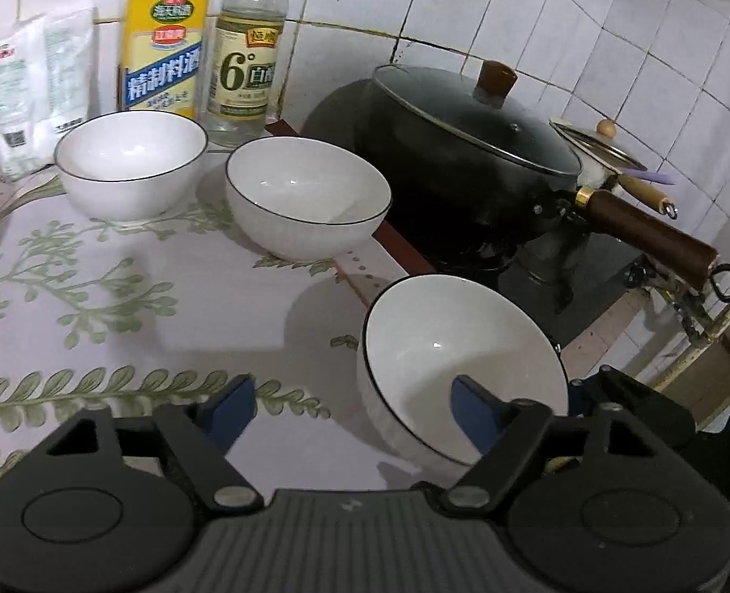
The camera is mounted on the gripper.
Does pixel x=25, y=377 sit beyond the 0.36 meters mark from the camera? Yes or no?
no

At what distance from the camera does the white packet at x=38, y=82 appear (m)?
~0.213 meters

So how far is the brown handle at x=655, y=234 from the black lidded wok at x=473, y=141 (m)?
~0.163 meters

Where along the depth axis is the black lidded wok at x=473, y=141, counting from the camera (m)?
~0.299 meters

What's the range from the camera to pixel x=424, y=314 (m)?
~0.222 meters

